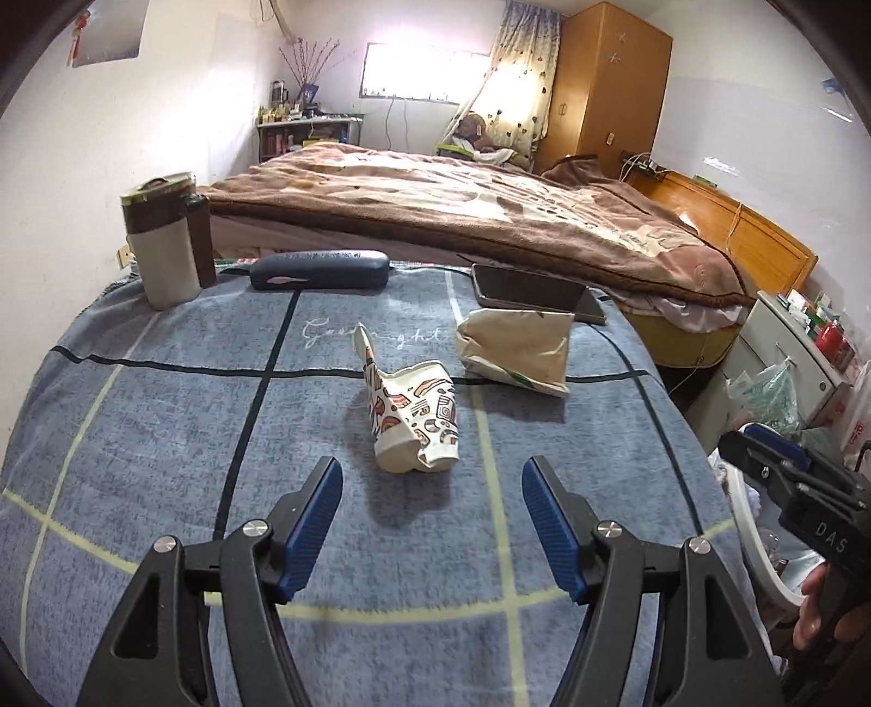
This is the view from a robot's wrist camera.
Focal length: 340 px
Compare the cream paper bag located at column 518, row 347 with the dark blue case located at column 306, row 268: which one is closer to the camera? The cream paper bag.
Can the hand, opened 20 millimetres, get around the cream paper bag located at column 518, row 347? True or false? False.
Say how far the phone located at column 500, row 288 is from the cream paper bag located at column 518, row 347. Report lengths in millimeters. 130 millimetres.
